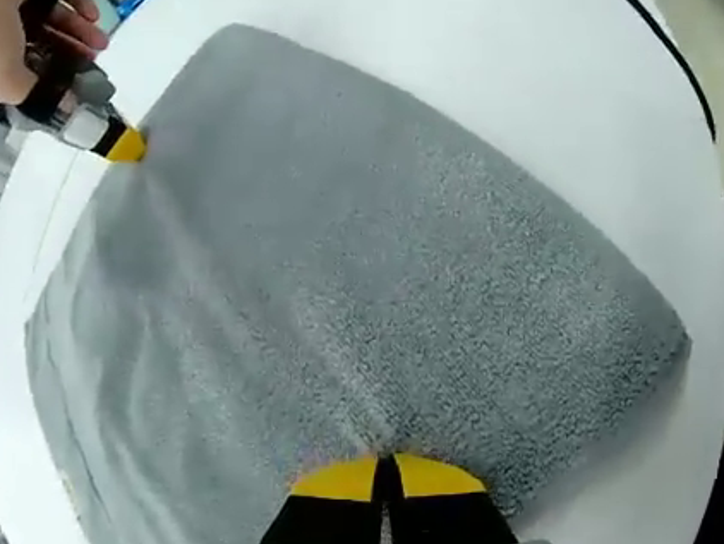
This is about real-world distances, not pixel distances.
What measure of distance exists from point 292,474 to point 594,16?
0.278 m

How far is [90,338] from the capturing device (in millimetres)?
189

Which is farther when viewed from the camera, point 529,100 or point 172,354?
point 172,354

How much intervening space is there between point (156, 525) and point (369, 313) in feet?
0.527

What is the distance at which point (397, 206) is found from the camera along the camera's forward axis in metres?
0.129

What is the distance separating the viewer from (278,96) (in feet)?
0.554

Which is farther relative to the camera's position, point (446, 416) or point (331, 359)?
point (331, 359)

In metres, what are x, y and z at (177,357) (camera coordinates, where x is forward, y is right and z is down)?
(0.156, -0.089, 0.039)

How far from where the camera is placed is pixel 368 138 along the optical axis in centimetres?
14.2

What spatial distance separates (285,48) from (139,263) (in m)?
0.152

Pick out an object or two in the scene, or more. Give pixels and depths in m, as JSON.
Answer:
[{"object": "large white table", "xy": [587, 98], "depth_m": 0.127}]

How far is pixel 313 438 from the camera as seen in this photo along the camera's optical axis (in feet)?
0.390

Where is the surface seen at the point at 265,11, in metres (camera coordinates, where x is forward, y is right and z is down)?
(0.250, -0.091, -0.227)

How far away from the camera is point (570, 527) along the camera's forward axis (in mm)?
84

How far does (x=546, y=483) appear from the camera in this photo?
0.287 ft

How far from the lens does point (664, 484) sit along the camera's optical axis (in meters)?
0.077

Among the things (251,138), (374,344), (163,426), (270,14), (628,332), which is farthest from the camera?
(270,14)

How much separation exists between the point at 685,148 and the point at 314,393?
0.191m
